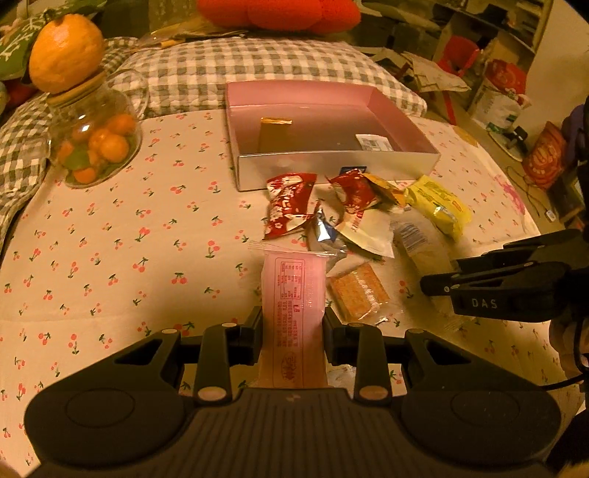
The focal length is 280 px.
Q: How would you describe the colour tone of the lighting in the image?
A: Warm and yellowish
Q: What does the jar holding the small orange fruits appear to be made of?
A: Clear glass or plastic
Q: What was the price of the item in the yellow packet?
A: The price of the yellow packet cannot be determined from the photo.
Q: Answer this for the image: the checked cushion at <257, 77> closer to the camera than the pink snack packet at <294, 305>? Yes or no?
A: No
